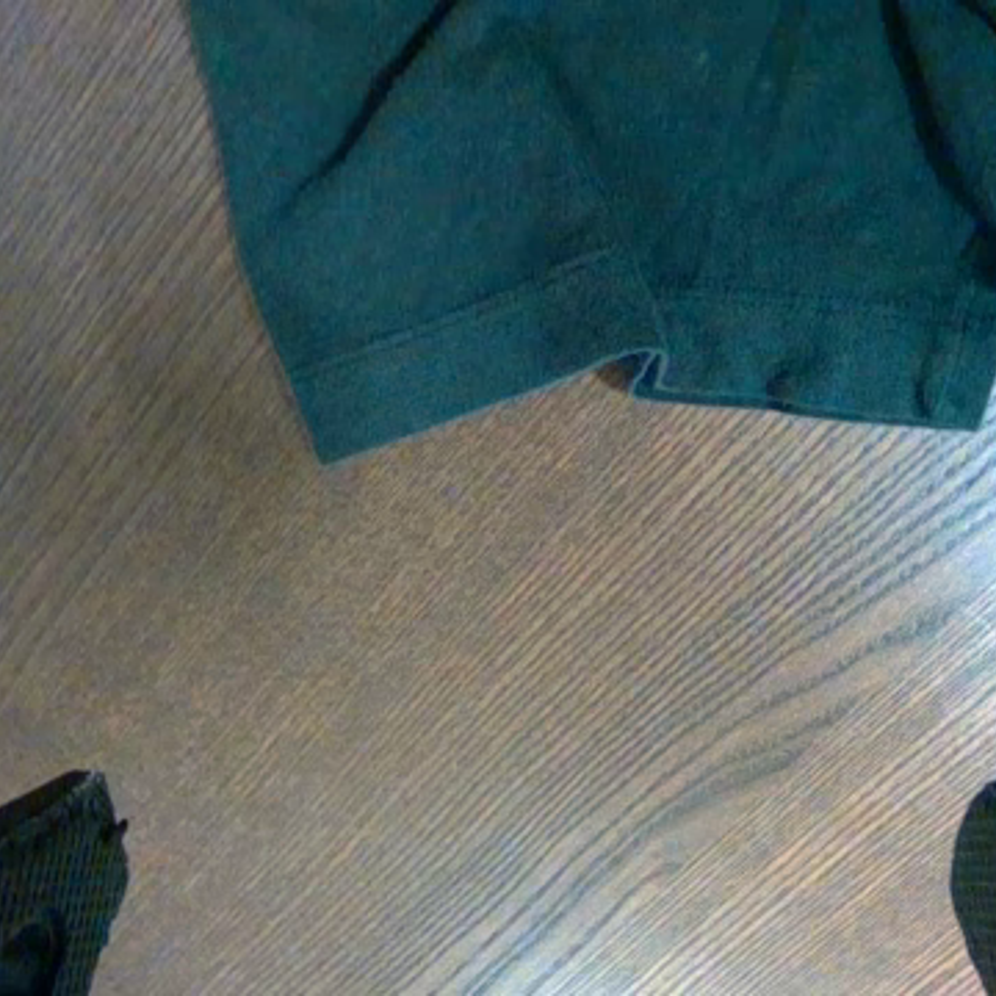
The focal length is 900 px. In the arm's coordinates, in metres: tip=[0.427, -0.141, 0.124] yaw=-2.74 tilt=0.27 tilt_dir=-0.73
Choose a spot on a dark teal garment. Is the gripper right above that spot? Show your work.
Dark teal garment: pixel (806, 203)
Where the gripper would land: (600, 538)
Error right in the picture ≈ 0.044 m
Error up in the picture ≈ 0.078 m
Picture right, in the arm's axes = (cos(yaw), sin(yaw)) = (cos(-2.74), sin(-2.74)) = (-0.920, -0.391)
Picture up, in the arm's axes = (-sin(yaw), cos(yaw)) = (0.391, -0.920)
Move = error right × picture right + error up × picture up = 0.044 × (-0.920, -0.391) + 0.078 × (0.391, -0.920) = (-0.010, -0.089) m
New position = tip + move = (0.427, -0.141) + (-0.010, -0.089) = (0.417, -0.230) m
Length of the move = √((-0.010)² + (-0.089)²) = 0.090 m
Lined up (within 0.02 m)? 0.090 ≥ 0.02, so no
